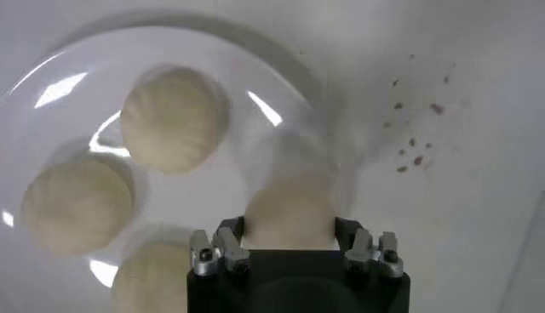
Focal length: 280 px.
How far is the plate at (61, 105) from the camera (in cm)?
25.4
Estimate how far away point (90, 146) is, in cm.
26.7
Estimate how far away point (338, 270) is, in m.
0.149
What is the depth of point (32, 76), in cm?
23.7
